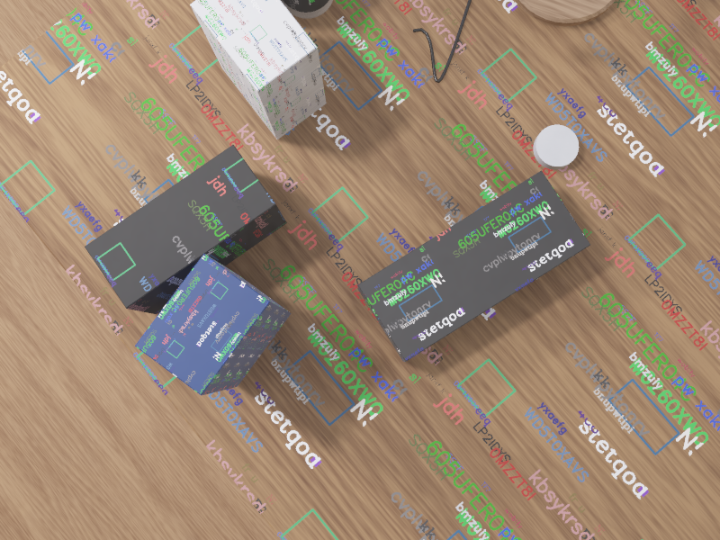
closer to camera (the spot at (244, 245) vs the box at (212, 328)) - The box at (212, 328).
sensor-to-spot at (198, 364) distance - 610 mm.
estimated depth of the spot at (524, 6) - 810 mm.
the spot at (136, 193)/the spot at (151, 473) farther from lens - The spot at (151, 473).
camera range to the spot at (400, 453) - 773 mm.
the spot at (154, 305) distance from viewpoint - 749 mm.
